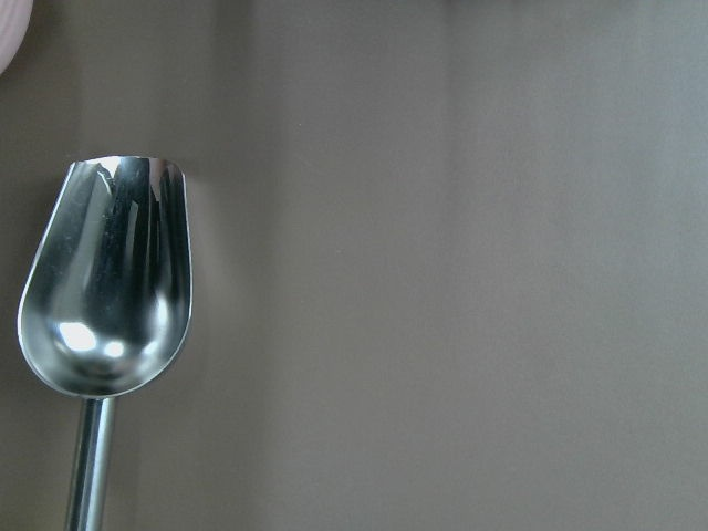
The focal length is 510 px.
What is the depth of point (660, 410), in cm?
33.5
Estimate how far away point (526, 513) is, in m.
0.334
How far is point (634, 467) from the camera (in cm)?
33.4
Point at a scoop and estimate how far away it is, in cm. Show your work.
Position in the image: (105, 288)
Opposite edges: (17, 314), (170, 363)
Size in pixels = sqrt((170 - 17)**2 + (363 - 314)**2) = 161 px
Real size ~ 8.9 cm
Distance from the camera = focal length * real size / size in pixels = 510 * 8.9 / 161 = 28.2 cm
